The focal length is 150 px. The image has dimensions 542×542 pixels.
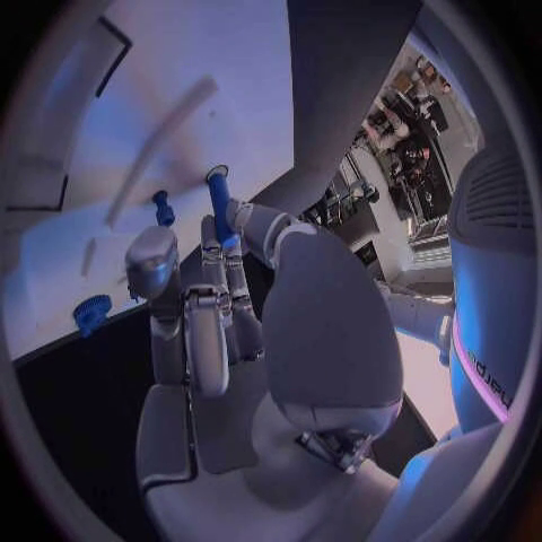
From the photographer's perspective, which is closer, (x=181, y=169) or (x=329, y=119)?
(x=181, y=169)

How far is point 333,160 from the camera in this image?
26.8cm

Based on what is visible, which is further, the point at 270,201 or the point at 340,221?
the point at 340,221

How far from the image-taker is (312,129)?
0.144 metres

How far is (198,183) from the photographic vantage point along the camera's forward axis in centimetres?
11.2

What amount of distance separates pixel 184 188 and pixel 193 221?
0.199 feet

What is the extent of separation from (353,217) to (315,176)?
1279 millimetres

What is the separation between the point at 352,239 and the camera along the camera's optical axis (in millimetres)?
1330

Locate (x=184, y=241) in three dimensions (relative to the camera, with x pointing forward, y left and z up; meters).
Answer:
(0.187, 0.112, 0.032)

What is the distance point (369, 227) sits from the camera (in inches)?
50.83

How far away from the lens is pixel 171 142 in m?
0.067

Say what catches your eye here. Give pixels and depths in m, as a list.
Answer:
- blue peg (217, 203): 0.107 m

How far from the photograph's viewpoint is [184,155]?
8.0 centimetres

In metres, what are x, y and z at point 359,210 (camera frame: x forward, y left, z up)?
(1.293, -0.917, 0.476)

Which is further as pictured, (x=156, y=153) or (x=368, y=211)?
(x=368, y=211)

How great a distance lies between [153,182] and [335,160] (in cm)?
33.0

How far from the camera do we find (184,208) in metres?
0.128

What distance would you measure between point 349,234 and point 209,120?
1.524m
